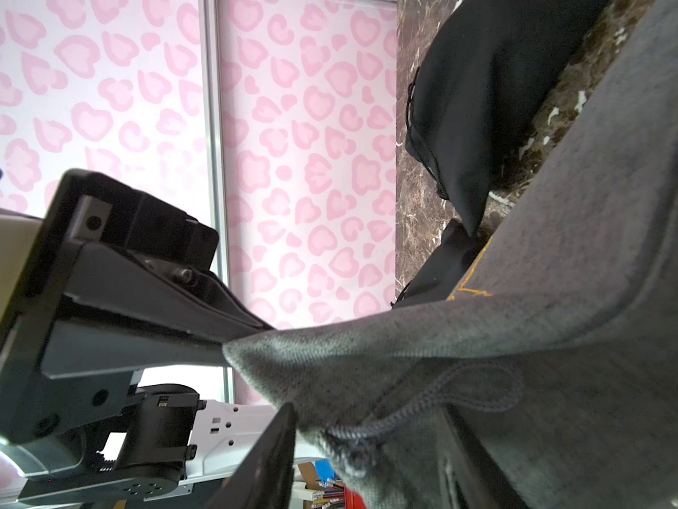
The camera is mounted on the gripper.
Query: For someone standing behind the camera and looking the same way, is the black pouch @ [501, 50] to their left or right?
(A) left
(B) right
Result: (B) right
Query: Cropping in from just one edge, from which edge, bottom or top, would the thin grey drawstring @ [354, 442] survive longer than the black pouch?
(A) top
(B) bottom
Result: (A) top
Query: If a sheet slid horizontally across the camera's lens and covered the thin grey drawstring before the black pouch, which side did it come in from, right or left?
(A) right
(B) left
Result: (B) left
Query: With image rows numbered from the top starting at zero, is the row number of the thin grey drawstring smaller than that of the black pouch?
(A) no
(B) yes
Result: (A) no
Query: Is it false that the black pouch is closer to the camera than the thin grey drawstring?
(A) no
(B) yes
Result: (B) yes
